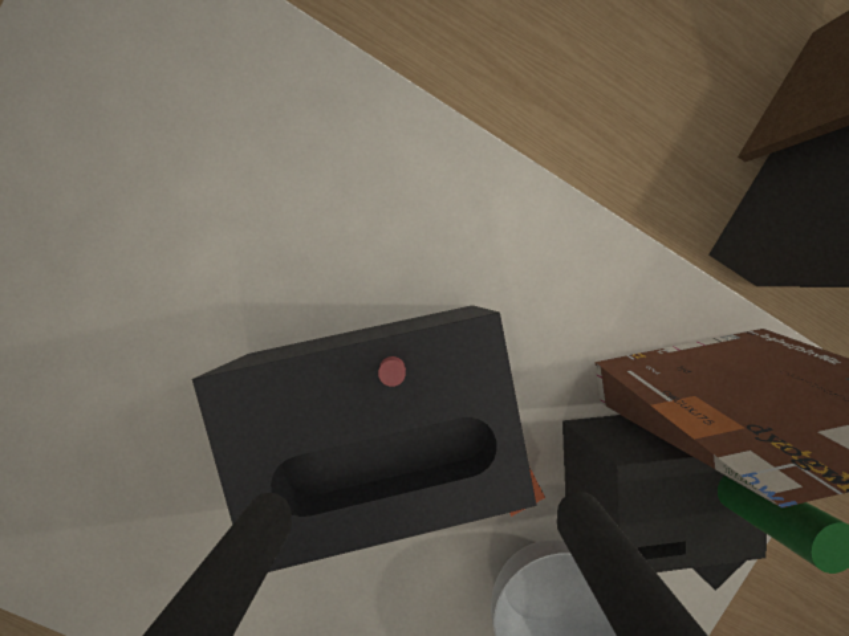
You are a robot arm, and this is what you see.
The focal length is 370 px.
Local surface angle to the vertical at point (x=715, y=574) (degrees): 90
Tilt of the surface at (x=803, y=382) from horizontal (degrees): 76
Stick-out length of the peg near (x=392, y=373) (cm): 1.0
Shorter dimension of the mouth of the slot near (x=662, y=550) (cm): 0.9
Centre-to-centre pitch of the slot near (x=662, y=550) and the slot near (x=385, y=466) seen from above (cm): 18.5
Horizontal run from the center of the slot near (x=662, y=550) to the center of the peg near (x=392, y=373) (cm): 20.9
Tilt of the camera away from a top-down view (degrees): 6
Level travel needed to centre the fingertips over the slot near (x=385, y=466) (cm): 4.7
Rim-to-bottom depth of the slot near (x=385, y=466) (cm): 2.2
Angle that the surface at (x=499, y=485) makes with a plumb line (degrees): 90
